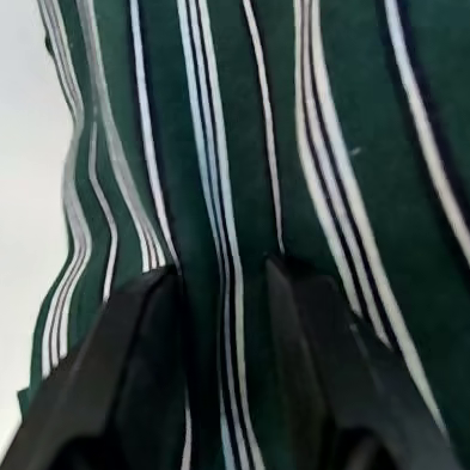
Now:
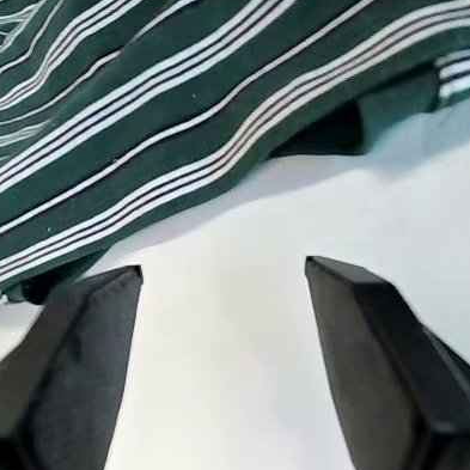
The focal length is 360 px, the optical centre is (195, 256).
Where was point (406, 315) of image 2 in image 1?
on the gripper
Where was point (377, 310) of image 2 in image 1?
on the gripper
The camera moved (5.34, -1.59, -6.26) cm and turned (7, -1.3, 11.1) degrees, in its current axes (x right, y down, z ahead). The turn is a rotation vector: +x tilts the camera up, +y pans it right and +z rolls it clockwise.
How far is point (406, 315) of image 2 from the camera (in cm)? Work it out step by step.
In image 1: it moves with the camera, so can't triangulate
Depth ≈ 6.4 cm
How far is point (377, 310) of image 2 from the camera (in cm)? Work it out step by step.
In image 1: it moves with the camera, so can't triangulate
Depth ≈ 6.6 cm
